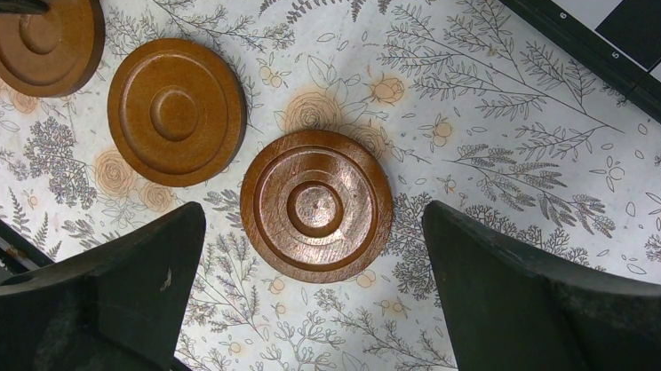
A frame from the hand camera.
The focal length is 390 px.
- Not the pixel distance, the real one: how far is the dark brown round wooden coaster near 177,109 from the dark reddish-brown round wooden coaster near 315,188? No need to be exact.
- About 5 in apart.
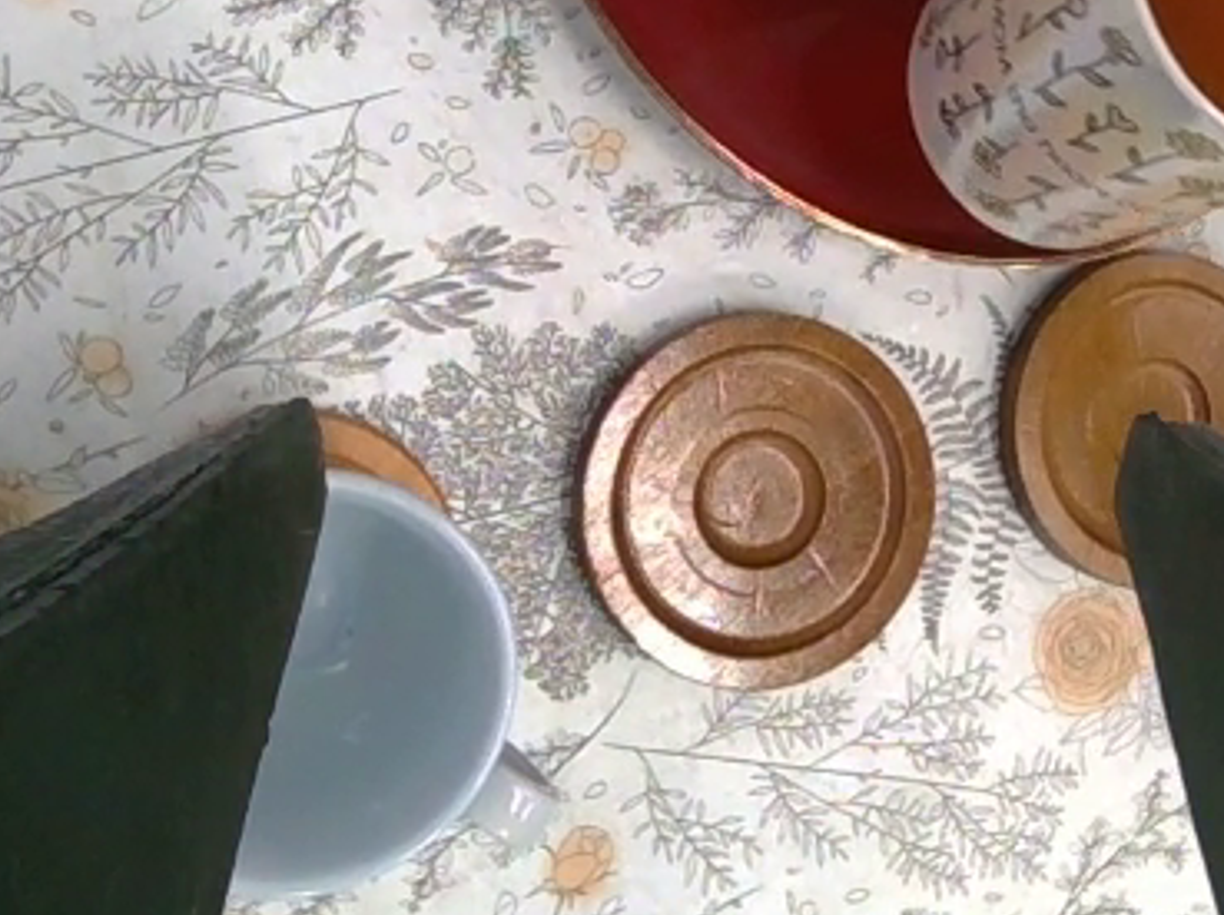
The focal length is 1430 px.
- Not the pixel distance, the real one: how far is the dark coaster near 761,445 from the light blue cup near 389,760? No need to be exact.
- About 6 in apart.
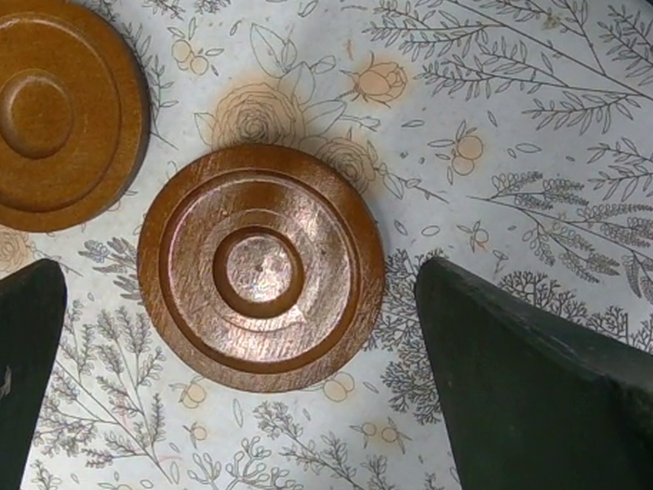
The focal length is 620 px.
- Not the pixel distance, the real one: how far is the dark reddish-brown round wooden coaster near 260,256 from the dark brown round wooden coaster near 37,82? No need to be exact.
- About 5 in apart.
